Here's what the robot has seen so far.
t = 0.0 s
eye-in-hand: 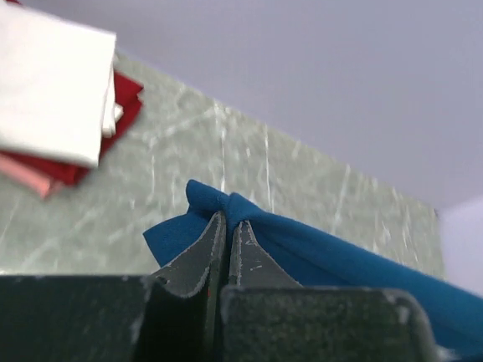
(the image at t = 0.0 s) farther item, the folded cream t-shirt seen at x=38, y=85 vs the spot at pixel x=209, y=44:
The spot at pixel x=209, y=44
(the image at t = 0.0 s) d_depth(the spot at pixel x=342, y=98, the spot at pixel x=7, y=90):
8.4 inches
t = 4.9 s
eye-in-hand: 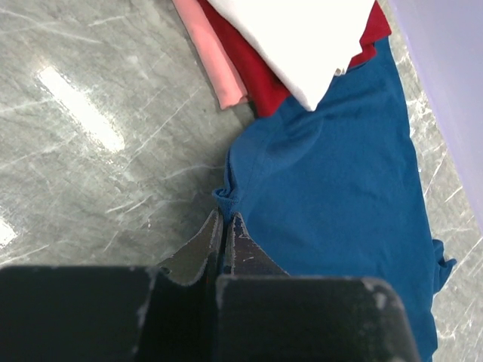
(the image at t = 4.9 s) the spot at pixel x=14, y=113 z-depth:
8.5 inches
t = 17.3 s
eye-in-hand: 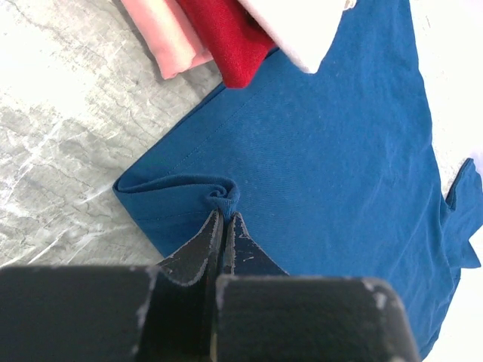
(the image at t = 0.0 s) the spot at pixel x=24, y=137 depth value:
15.7 inches
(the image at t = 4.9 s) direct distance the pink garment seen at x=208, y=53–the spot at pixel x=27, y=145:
6.5 inches
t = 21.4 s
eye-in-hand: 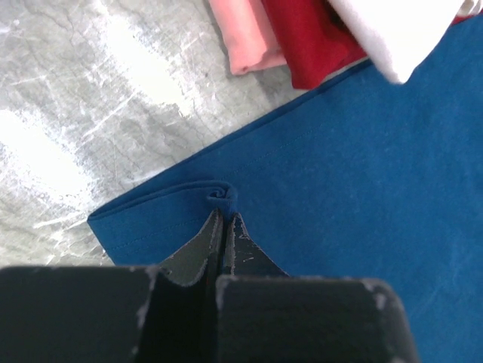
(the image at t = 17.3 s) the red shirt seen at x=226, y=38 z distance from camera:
5.9 inches
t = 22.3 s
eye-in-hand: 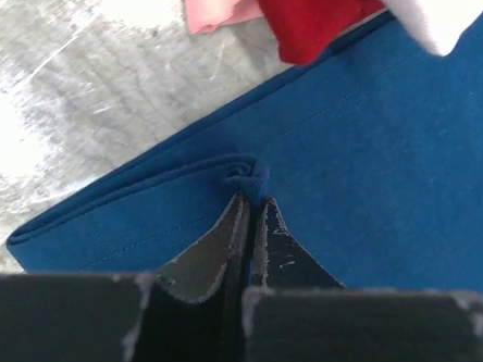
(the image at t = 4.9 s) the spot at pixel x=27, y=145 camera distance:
8.7 inches
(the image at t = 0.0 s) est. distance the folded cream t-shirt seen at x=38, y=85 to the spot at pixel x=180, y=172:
9.3 inches
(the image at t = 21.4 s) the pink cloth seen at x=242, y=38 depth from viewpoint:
6.0 inches
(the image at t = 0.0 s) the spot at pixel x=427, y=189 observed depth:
33.1 inches
